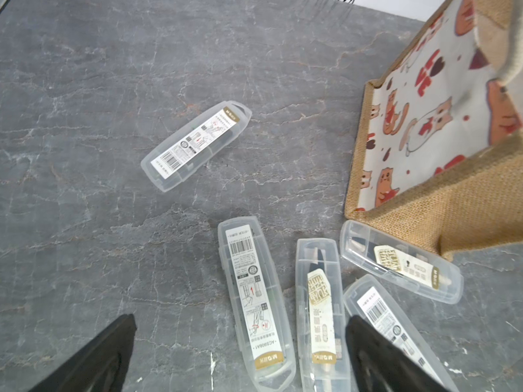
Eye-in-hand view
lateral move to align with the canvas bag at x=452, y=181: Right 15.0 centimeters.
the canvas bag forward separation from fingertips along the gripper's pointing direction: 8.1 centimeters.
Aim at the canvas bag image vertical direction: Up.
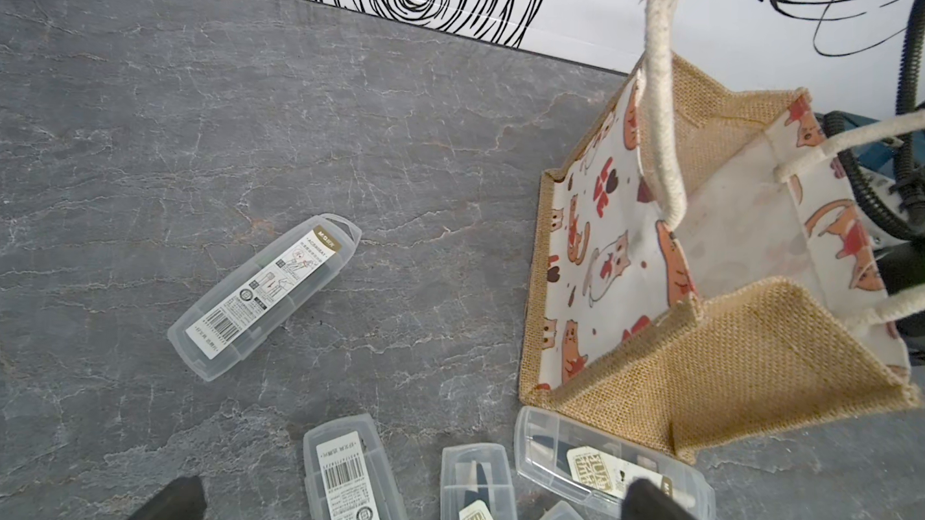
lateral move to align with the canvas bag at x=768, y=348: Right 19.0 centimeters.
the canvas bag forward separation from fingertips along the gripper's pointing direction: 12.2 centimeters.
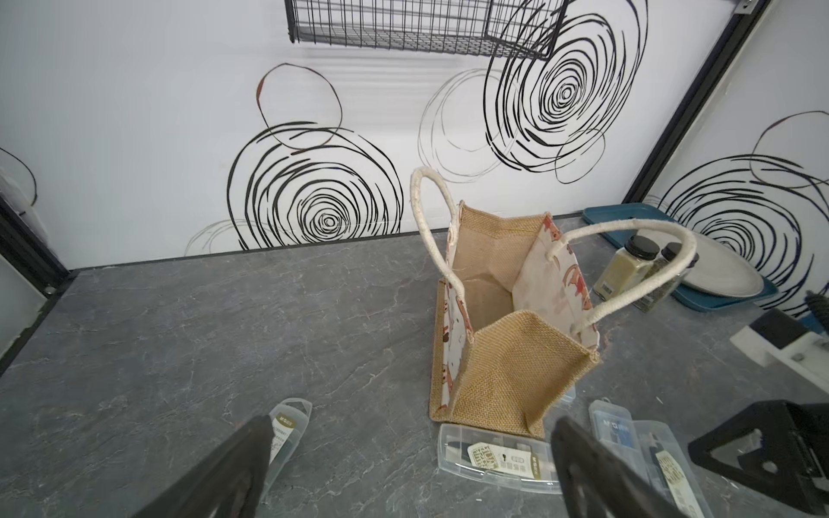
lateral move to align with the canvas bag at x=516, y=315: Right 9.6 centimeters.
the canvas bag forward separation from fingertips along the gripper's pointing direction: 15.4 centimeters.
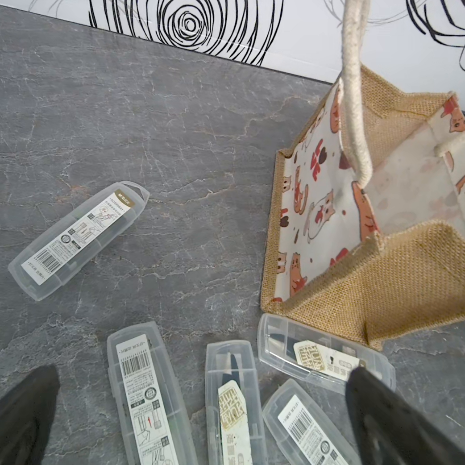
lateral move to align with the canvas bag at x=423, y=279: Right 17.7 centimeters.
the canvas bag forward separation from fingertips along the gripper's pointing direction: 12.7 centimeters.
